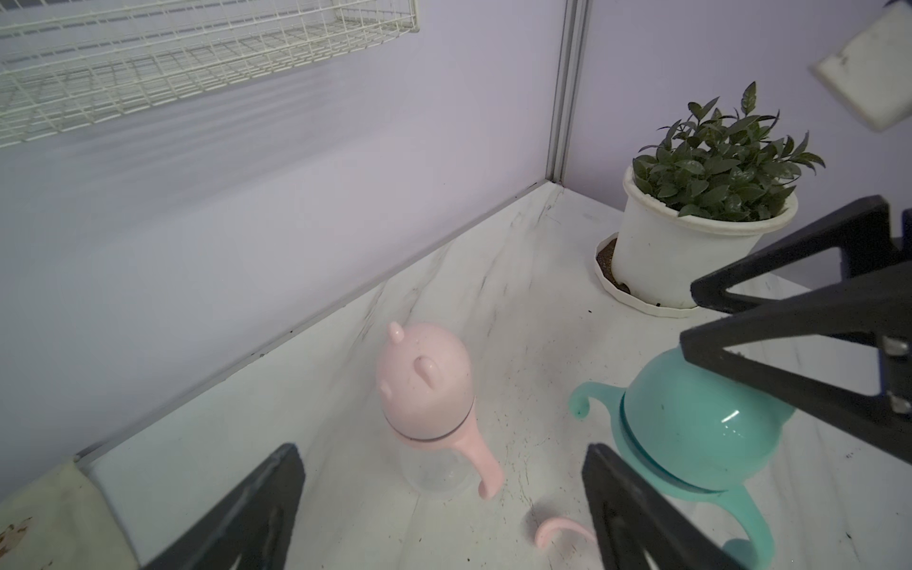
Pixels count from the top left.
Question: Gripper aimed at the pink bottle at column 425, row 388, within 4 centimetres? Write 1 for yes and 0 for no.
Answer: 0

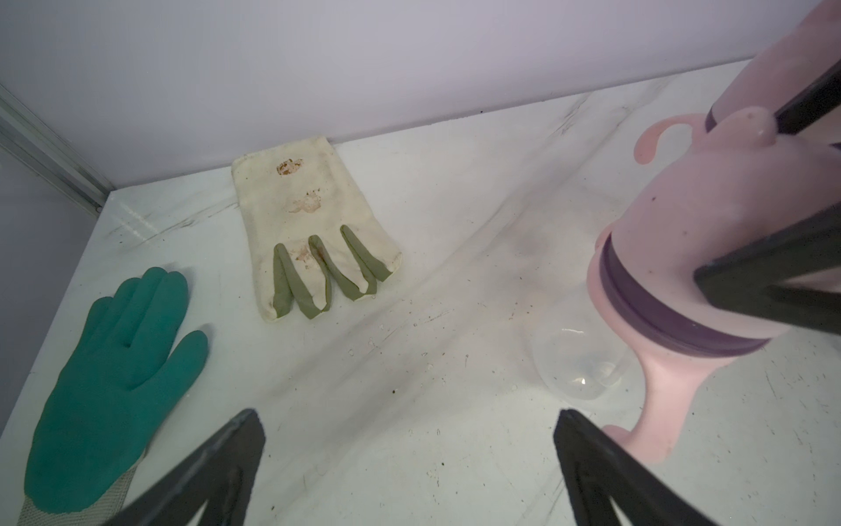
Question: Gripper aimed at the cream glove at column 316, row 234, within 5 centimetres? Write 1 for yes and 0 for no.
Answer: 0

